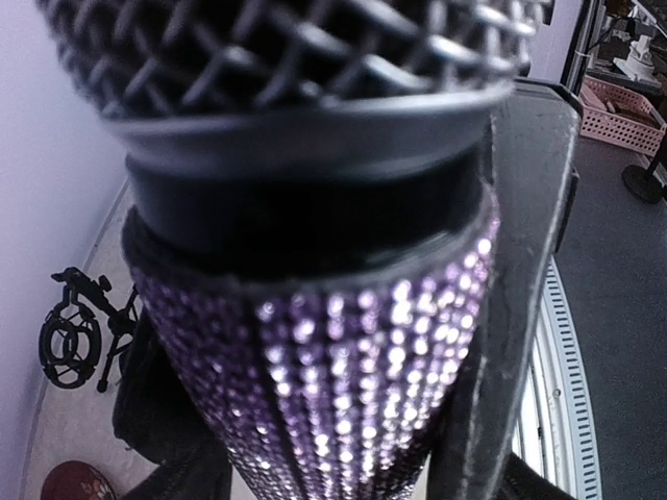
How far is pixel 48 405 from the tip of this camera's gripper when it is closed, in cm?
62.0

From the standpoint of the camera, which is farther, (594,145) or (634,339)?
(594,145)

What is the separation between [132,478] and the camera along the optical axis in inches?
14.98

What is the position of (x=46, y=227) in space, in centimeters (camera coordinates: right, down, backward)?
(-52.0, -4.2, -52.3)

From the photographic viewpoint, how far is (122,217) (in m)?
0.677

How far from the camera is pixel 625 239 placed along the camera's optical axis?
1.763ft

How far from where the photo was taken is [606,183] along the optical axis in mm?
621

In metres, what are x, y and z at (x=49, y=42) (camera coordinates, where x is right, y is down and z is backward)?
(-0.539, -0.394, -0.468)

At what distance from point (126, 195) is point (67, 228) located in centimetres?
17.1

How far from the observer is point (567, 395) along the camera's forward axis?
40.2 centimetres

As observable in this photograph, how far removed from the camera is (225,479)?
71mm

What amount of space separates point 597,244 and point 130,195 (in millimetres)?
936

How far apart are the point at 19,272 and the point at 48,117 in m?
0.288

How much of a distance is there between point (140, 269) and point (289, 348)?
0.025m

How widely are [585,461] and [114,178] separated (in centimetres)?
100.7

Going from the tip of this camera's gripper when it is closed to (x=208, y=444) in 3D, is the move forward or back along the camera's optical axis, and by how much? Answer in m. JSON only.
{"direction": "back", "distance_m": 0.026}

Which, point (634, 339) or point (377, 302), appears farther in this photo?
point (634, 339)

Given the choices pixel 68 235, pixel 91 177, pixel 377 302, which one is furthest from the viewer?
pixel 91 177

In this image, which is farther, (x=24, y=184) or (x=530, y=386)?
(x=24, y=184)

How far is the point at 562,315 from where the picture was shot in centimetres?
47.3

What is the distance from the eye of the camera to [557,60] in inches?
24.38

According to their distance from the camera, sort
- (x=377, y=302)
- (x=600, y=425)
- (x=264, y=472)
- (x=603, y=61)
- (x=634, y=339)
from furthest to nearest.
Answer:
(x=603, y=61) > (x=634, y=339) > (x=600, y=425) > (x=264, y=472) > (x=377, y=302)

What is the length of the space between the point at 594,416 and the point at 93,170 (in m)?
0.987

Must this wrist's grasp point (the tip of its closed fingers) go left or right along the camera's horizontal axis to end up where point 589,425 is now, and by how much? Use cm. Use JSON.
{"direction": "right", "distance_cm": 33.9}

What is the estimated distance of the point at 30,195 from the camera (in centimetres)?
48.3

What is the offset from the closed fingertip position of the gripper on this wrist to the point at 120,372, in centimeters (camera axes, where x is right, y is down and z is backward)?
(-32.8, 13.5, -38.2)

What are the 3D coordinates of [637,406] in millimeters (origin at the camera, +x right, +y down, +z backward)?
(435, 224, -369)
